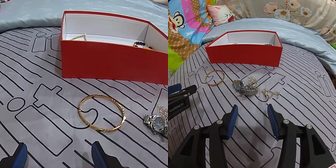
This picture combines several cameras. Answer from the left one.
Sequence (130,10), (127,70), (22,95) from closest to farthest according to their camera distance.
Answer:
(22,95)
(127,70)
(130,10)

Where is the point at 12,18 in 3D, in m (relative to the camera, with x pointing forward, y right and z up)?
(0.355, -0.204, 0.213)

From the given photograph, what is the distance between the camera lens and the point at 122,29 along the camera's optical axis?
1.133ft

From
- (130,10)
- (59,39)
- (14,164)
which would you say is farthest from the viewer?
(130,10)

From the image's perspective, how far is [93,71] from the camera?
21.2 centimetres

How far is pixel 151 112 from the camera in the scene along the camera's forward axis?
185 mm

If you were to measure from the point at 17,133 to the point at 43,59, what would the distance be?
152mm

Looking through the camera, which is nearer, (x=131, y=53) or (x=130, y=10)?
(x=131, y=53)

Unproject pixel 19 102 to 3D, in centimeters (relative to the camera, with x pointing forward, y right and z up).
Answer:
(17.5, -8.8, -2.4)

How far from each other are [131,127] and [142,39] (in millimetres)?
290

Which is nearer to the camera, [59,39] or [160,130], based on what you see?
[160,130]

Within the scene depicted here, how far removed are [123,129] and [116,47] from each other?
106 millimetres

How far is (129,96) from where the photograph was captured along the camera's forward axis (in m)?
0.202

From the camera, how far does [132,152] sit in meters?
0.141

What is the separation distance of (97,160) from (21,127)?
9.9cm

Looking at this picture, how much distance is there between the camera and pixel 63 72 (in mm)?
211

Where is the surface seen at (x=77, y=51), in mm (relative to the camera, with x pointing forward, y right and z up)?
(186, -8, 44)

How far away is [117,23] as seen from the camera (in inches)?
13.10

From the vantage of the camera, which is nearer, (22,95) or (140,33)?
(22,95)

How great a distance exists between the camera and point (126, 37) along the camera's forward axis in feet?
1.179

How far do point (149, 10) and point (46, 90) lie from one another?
0.804 metres

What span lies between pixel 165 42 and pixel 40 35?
11.94 inches

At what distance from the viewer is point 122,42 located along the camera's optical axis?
339mm
